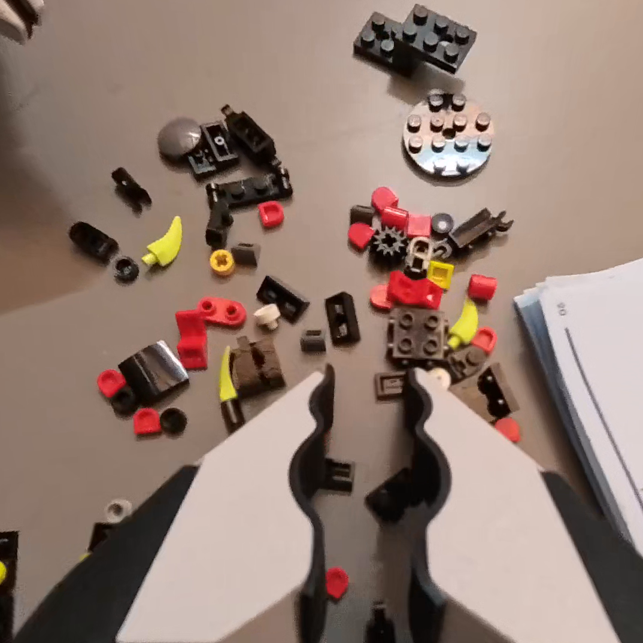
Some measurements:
In this image, which is closer: pixel <246, 109> or pixel <194, 310>?
Answer: Pixel <194, 310>.
Can you tell how far pixel <355, 409> is from the camera in mm?
Answer: 153 millimetres.
What depth would a depth sensor at the camera report for pixel <135, 383> in mm?
Answer: 158 millimetres.
Which one is less deep in the scene, pixel <14, 433> or pixel <601, 377>?
Answer: Pixel <601, 377>.
Between pixel <246, 109> and pixel <135, 383>, what's the distance in mm?
Answer: 106 millimetres.
Taking depth into account, what's the distance between pixel <355, 409> and pixel <221, 424> in mm?
Answer: 43 millimetres.
how far between pixel <601, 377> and pixel <14, 433>
(Unit: mm)
Answer: 183 millimetres.
